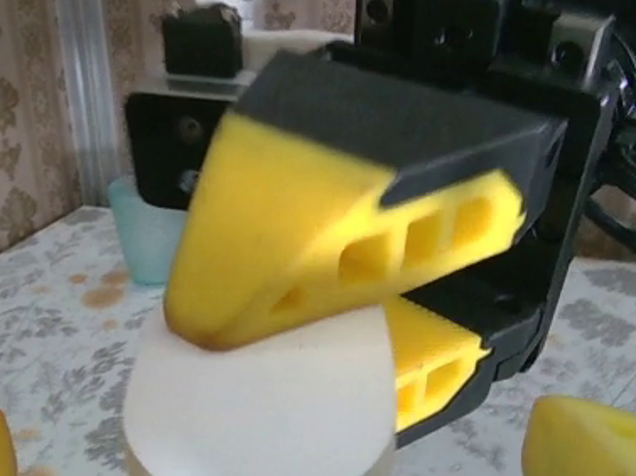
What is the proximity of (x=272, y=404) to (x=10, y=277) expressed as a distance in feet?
2.090

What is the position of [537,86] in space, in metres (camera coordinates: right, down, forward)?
(0.043, -0.030, 0.133)

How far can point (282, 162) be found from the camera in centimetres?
10.4

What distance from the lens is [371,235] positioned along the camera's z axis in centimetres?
10.6

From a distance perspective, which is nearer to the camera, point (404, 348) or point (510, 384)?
point (404, 348)

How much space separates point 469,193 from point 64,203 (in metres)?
0.811

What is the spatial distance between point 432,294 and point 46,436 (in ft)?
1.212

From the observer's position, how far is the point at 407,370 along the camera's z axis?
130mm

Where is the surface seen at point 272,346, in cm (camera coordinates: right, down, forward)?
(-0.7, 1.7, 10.5)

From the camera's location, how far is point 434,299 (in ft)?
0.503

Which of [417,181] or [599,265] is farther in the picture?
[599,265]

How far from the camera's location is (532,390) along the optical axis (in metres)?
0.487

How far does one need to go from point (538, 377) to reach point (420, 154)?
43.8cm

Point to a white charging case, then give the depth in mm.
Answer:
(258, 439), 91 mm

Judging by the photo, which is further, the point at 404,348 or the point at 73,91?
the point at 73,91

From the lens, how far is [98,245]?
729mm

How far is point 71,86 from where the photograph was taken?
0.813m

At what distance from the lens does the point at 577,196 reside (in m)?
0.140
